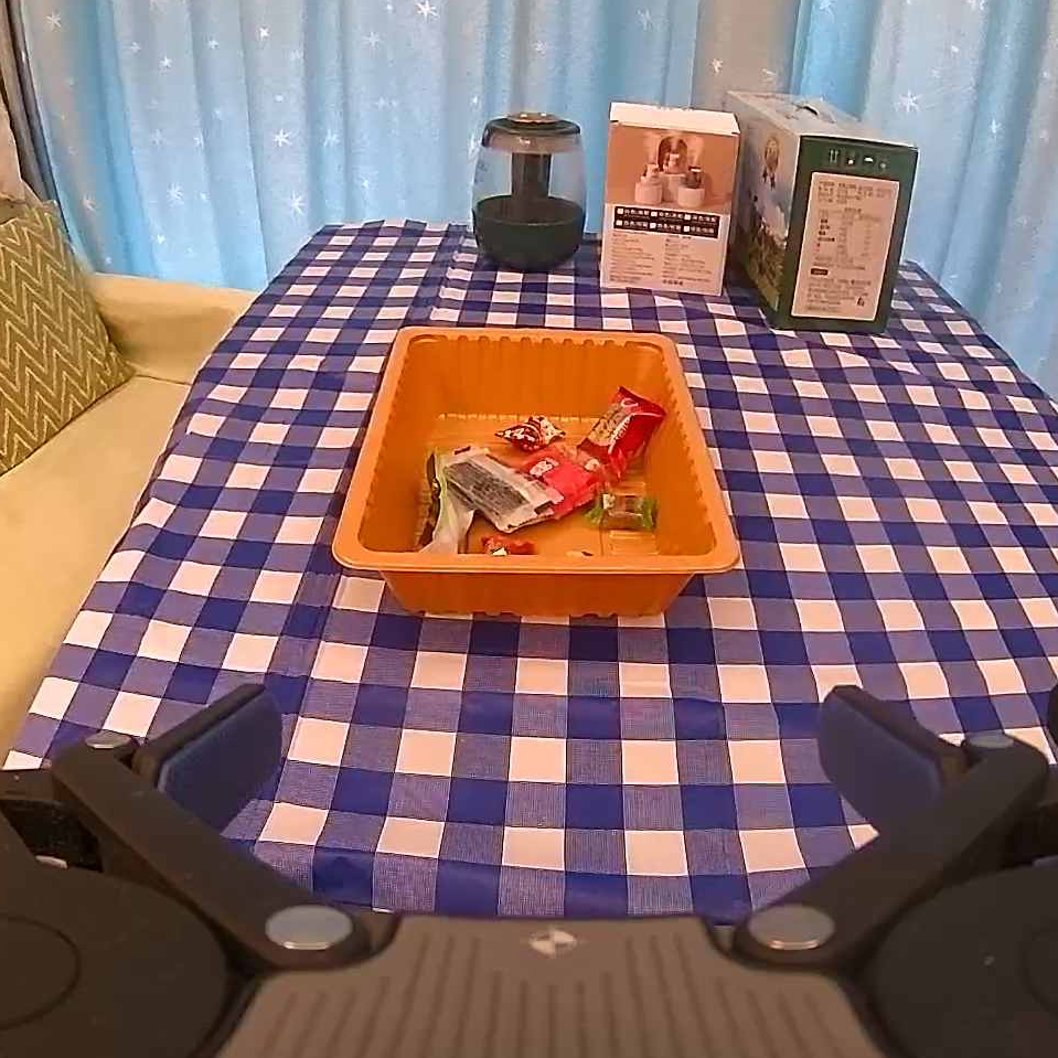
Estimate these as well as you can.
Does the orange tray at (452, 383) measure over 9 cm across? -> yes
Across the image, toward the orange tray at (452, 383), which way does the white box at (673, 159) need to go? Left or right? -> left
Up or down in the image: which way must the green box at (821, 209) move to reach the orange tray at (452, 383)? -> down
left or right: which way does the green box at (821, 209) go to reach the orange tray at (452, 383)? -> left
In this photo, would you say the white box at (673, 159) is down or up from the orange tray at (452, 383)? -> up
